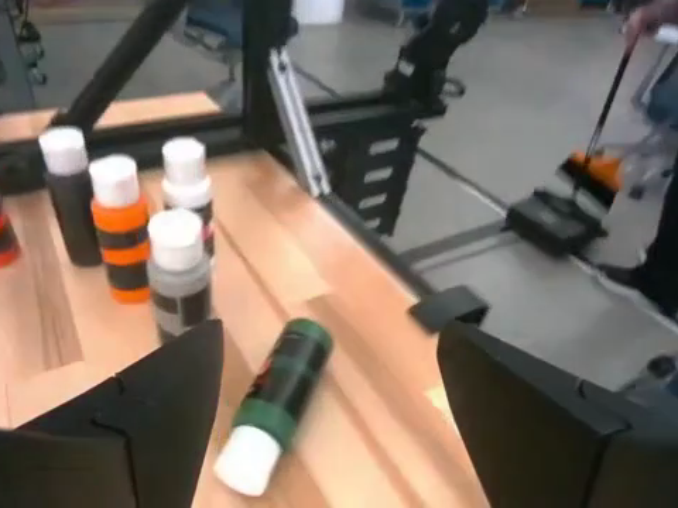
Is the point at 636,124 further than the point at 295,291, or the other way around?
the point at 636,124

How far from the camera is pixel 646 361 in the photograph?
4.988 ft

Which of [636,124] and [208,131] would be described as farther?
[636,124]

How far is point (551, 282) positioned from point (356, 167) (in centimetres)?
141.7

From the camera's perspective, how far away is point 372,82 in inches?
122.54

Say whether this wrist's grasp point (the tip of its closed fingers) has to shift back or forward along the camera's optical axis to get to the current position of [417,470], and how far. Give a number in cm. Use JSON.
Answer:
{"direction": "forward", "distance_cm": 13.8}

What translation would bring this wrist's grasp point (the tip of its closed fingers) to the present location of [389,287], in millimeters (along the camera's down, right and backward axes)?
(6, 38, -251)

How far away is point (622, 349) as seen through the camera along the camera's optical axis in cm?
155.2

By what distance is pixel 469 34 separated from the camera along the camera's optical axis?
1.868ft

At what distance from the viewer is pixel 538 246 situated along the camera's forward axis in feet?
6.409

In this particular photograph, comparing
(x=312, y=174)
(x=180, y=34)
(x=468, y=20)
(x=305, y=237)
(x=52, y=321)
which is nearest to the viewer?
(x=52, y=321)

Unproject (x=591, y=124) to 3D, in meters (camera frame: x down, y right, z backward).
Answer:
(-0.831, 1.610, -3.074)

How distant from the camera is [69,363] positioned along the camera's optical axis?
0.872 ft

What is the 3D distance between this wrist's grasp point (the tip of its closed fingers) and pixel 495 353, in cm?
3.6

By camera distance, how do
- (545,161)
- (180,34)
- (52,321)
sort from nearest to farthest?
(52,321), (180,34), (545,161)

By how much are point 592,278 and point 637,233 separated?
474 mm

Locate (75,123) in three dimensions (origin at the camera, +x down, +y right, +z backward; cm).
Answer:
(-11.5, -23.2, -38.3)

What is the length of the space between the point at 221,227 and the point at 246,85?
0.569 feet

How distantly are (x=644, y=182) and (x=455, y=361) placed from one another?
9.055 ft

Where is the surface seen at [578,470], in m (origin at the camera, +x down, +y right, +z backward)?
(0.030, 0.033, -0.066)

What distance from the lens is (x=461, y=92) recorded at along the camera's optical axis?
24.89 inches

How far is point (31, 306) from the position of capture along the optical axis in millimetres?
295

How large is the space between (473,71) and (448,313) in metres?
3.804

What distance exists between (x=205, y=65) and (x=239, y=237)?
9.319ft

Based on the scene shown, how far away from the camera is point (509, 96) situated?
3336mm

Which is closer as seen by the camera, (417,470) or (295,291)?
(417,470)

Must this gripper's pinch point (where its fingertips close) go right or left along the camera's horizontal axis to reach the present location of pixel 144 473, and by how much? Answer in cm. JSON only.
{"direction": "left", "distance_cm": 2.7}
